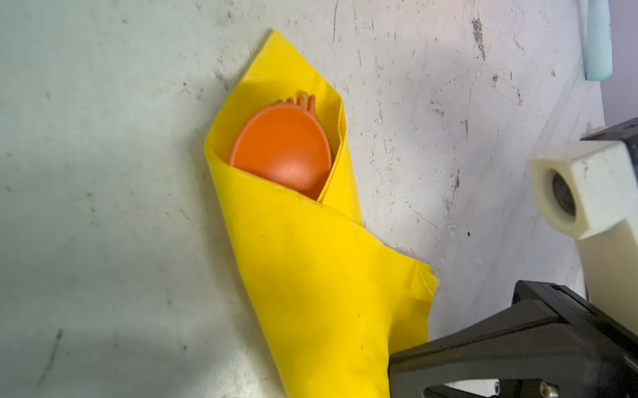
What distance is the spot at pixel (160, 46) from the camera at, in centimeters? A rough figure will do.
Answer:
12
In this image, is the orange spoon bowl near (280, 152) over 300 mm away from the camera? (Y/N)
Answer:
N
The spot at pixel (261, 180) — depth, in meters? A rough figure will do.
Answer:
0.11
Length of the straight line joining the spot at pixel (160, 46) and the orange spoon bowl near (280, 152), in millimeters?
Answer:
48
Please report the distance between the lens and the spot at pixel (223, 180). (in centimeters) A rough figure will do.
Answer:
11
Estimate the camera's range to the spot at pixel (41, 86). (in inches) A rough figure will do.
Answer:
4
